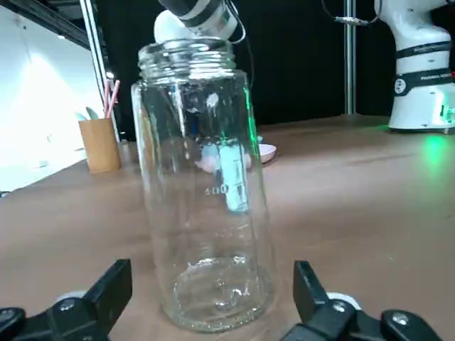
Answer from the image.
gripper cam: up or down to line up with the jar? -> up
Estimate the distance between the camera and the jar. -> approx. 154 millimeters
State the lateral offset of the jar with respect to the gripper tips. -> left: 6 millimeters
